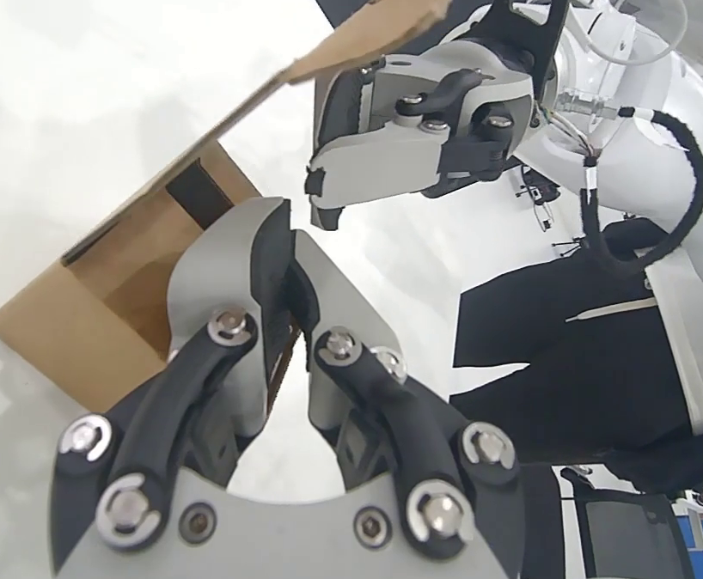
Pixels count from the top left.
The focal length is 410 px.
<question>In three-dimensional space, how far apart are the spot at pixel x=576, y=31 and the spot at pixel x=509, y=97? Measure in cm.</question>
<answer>11.0</answer>
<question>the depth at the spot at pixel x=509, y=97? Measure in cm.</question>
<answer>16.8</answer>
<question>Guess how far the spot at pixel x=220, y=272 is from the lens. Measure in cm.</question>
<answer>9.3</answer>
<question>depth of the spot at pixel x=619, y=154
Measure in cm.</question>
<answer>27.9</answer>
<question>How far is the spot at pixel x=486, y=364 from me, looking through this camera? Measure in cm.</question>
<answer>95.5</answer>
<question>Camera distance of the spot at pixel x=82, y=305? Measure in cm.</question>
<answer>12.9</answer>
